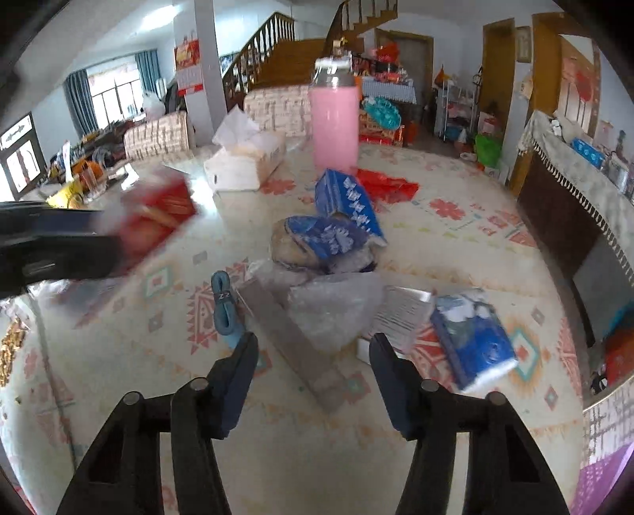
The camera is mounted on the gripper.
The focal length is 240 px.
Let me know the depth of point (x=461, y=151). 220.2 centimeters.
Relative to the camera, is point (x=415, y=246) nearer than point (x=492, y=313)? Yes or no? No.
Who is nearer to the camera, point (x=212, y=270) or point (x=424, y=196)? Point (x=212, y=270).
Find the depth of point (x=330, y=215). 24.1 centimeters.
